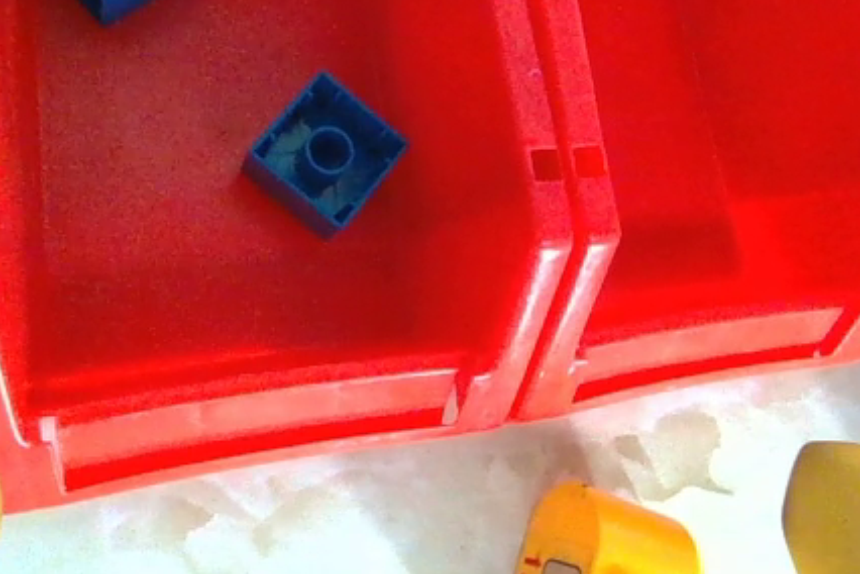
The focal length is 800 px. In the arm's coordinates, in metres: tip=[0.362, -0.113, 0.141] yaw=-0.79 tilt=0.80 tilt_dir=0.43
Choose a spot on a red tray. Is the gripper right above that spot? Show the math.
Red tray: at (550, 205)
Where the gripper would land: (249, 450)
Error right in the picture ≈ 0.051 m
Error up in the picture ≈ 0.050 m
Picture right, in the arm's axes = (cos(yaw), sin(yaw)) = (cos(-0.79), sin(-0.79)) = (0.704, -0.710)
Picture up, in the arm's axes = (-sin(yaw), cos(yaw)) = (0.710, 0.704)
Move = error right × picture right + error up × picture up = 0.051 × (0.704, -0.710) + 0.050 × (0.710, 0.704) = (0.071, -0.001) m
Target = tip + move = (0.362, -0.113) + (0.071, -0.001) = (0.433, -0.114) m
Length of the move = √(0.071² + (-0.001)²) = 0.071 m
Lined up (within 0.02 m)? 0.071 ≥ 0.02, so no
